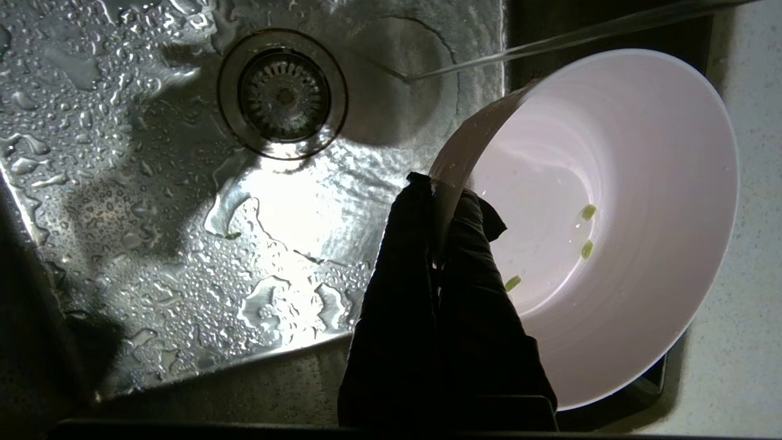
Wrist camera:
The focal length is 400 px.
> Estimate the drain @ (x=281, y=83)'s real width, not how big it looks in the image. Reply in plain English.
The width of the drain @ (x=281, y=83) is 0.115 m.
> Guess how far the drain @ (x=281, y=83) is from the lens. Reply in plain English.
The z-distance from the camera to the drain @ (x=281, y=83) is 0.365 m.
